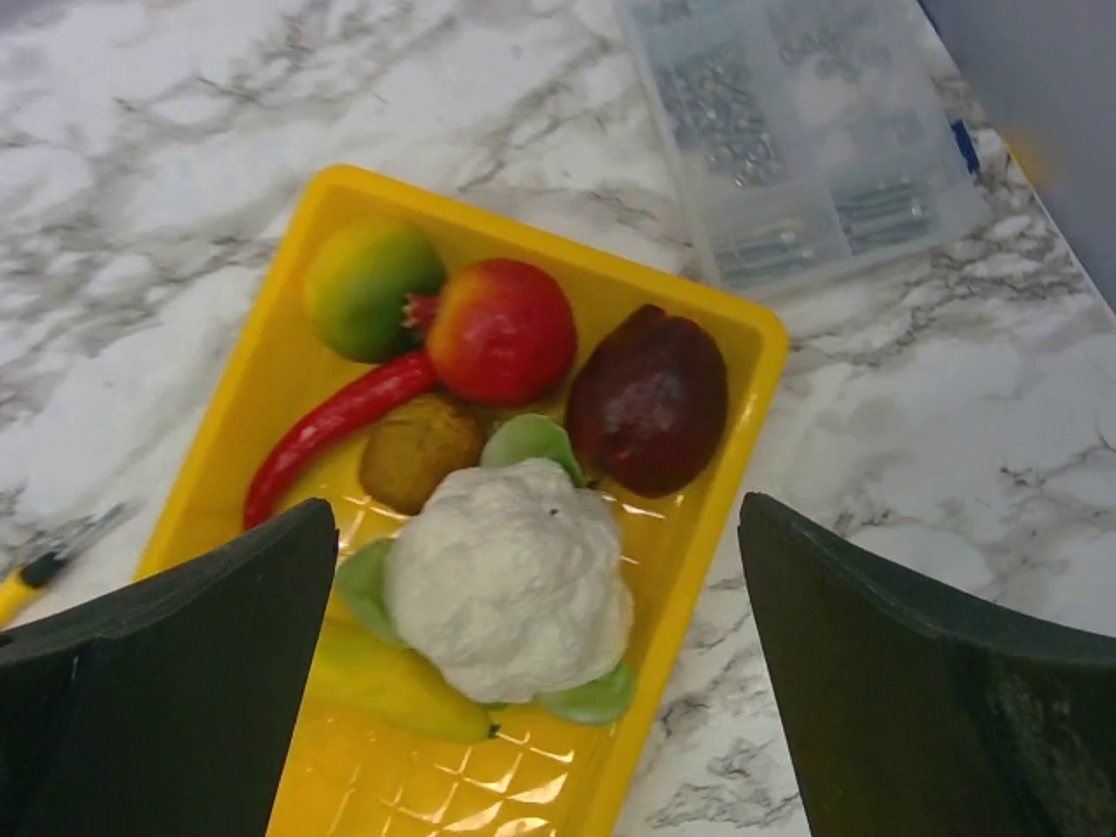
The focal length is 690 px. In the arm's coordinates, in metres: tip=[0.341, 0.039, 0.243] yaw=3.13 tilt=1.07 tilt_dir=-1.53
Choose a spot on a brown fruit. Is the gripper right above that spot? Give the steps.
Brown fruit: pixel (649, 396)
Going straight down, the gripper lands at: (584, 534)
Error right in the image ~ 0.029 m
Error up in the image ~ 0.059 m
Image right, in the arm's axes = (cos(yaw), sin(yaw)) = (cos(3.13), sin(3.13)) = (-1.000, 0.012)
Image up, in the arm's axes = (-sin(yaw), cos(yaw)) = (-0.012, -1.000)
Move = error right * image right + error up * image up = 0.029 * (-1.000, 0.012) + 0.059 * (-0.012, -1.000) = (-0.030, -0.059) m
New position = tip + move = (0.341, 0.039) + (-0.030, -0.059) = (0.311, -0.020) m
Length of the move = sqrt((-0.030)**2 + (-0.059)**2) = 0.066 m
Lined up (within 0.02 m)? 0.066 >= 0.02, so no
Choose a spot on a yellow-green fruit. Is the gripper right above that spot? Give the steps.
Yellow-green fruit: pixel (377, 260)
Going straight down, the gripper lands at: (584, 534)
Error right in the image ~ -0.096 m
Error up in the image ~ 0.129 m
Image right, in the arm's axes = (cos(yaw), sin(yaw)) = (cos(3.13), sin(3.13)) = (-1.000, 0.012)
Image up, in the arm's axes = (-sin(yaw), cos(yaw)) = (-0.012, -1.000)
Move = error right * image right + error up * image up = -0.096 * (-1.000, 0.012) + 0.129 * (-0.012, -1.000) = (0.094, -0.130) m
New position = tip + move = (0.341, 0.039) + (0.094, -0.130) = (0.435, -0.091) m
Length of the move = sqrt(0.094**2 + (-0.130)**2) = 0.160 m
Lined up (within 0.02 m)? 0.160 >= 0.02, so no
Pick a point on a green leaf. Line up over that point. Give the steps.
Green leaf: pixel (525, 436)
Going straight down, the gripper lands at: (584, 534)
Error right in the image ~ -0.029 m
Error up in the image ~ 0.047 m
Image right, in the arm's axes = (cos(yaw), sin(yaw)) = (cos(3.13), sin(3.13)) = (-1.000, 0.012)
Image up, in the arm's axes = (-sin(yaw), cos(yaw)) = (-0.012, -1.000)
Move = error right * image right + error up * image up = -0.029 * (-1.000, 0.012) + 0.047 * (-0.012, -1.000) = (0.028, -0.047) m
New position = tip + move = (0.341, 0.039) + (0.028, -0.047) = (0.369, -0.008) m
Length of the move = sqrt(0.028**2 + (-0.047)**2) = 0.055 m
Already lined up (within 0.02 m)? 0.055 >= 0.02, so no
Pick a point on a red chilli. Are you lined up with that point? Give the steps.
Red chilli: pixel (408, 375)
Going straight down, the gripper lands at: (584, 534)
Error right in the image ~ -0.091 m
Error up in the image ~ 0.082 m
Image right, in the arm's axes = (cos(yaw), sin(yaw)) = (cos(3.13), sin(3.13)) = (-1.000, 0.012)
Image up, in the arm's axes = (-sin(yaw), cos(yaw)) = (-0.012, -1.000)
Move = error right * image right + error up * image up = -0.091 * (-1.000, 0.012) + 0.082 * (-0.012, -1.000) = (0.090, -0.083) m
New position = tip + move = (0.341, 0.039) + (0.090, -0.083) = (0.431, -0.044) m
Length of the move = sqrt(0.090**2 + (-0.083)**2) = 0.122 m
Lined up (within 0.02 m)? 0.122 >= 0.02, so no
